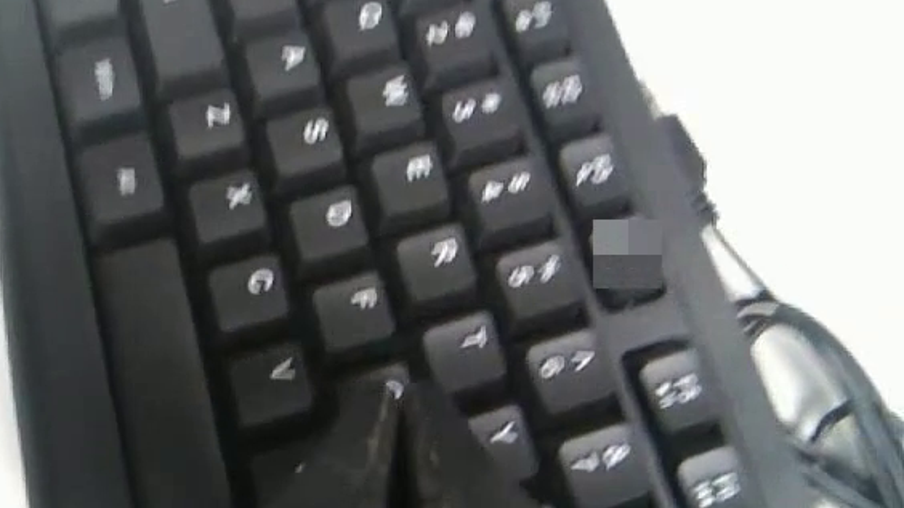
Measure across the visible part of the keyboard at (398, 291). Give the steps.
Actual span ≈ 14.8 cm
Opposite edges: (4, 291), (722, 291)
Apparent span = 722 − 4 = 718 px
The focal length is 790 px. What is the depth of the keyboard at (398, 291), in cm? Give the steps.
Distance from the camera = focal length × actual span / apparent span = 790 × 14.8 / 718 = 16.3 cm
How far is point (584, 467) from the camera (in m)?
0.149
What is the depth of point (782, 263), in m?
0.190
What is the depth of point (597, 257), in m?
0.161
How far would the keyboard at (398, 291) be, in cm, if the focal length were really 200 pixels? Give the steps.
Distance from the camera = focal length × actual span / apparent span = 200 × 14.8 / 718 = 4.1 cm
